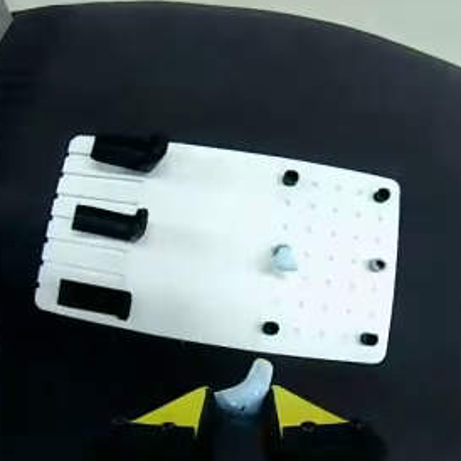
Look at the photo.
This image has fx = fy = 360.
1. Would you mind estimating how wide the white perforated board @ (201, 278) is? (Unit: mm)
157 millimetres
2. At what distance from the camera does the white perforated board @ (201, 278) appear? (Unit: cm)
27.3 centimetres
